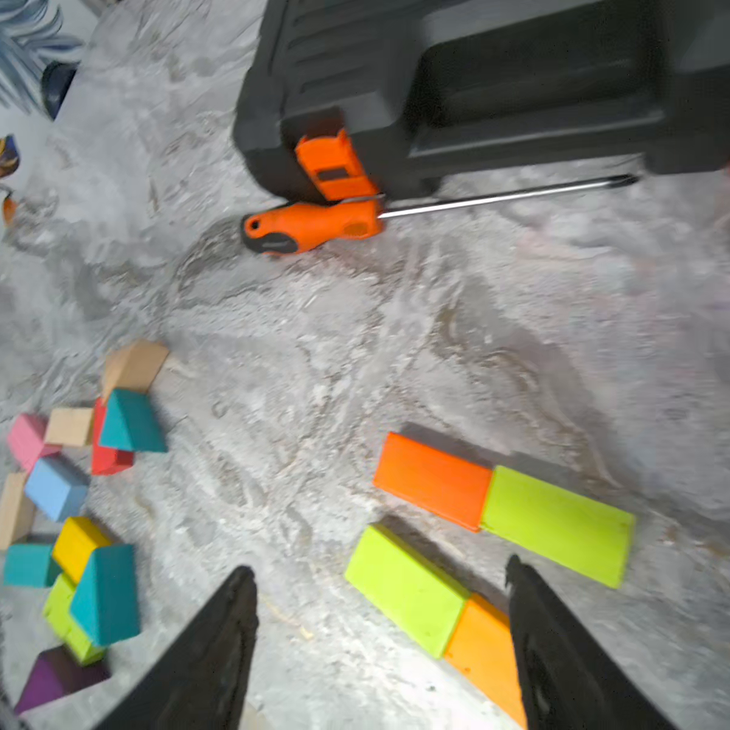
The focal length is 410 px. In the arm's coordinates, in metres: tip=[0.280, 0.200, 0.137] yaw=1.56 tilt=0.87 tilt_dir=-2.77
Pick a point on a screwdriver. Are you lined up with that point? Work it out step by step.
Screwdriver: at (291, 229)
Going straight down, the gripper lands at: (487, 544)
Gap right in the image ~ -0.116 m
Gap up in the image ~ 0.184 m
Image right, in the arm's axes = (cos(yaw), sin(yaw)) = (cos(1.56), sin(1.56)) = (0.011, 1.000)
Image up, in the arm's axes = (-sin(yaw), cos(yaw)) = (-1.000, 0.011)
Move = gap right * image right + gap up * image up = -0.116 * (0.011, 1.000) + 0.184 * (-1.000, 0.011) = (-0.185, -0.114) m
Target = tip + move = (0.280, 0.200) + (-0.185, -0.114) = (0.095, 0.086) m
Length of the move = sqrt((-0.185)**2 + (-0.114)**2) = 0.217 m
Lined up (within 0.02 m)? 0.217 >= 0.02, so no
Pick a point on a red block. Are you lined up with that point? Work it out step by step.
Red block: at (108, 460)
Going straight down, the gripper lands at: (487, 544)
Gap right in the image ~ -0.282 m
Gap up in the image ~ 0.044 m
Image right, in the arm's axes = (cos(yaw), sin(yaw)) = (cos(1.56), sin(1.56)) = (0.011, 1.000)
Image up, in the arm's axes = (-sin(yaw), cos(yaw)) = (-1.000, 0.011)
Move = gap right * image right + gap up * image up = -0.282 * (0.011, 1.000) + 0.044 * (-1.000, 0.011) = (-0.047, -0.282) m
Target = tip + move = (0.280, 0.200) + (-0.047, -0.282) = (0.233, -0.082) m
Length of the move = sqrt((-0.047)**2 + (-0.282)**2) = 0.286 m
Lined up (within 0.02 m)? 0.286 >= 0.02, so no
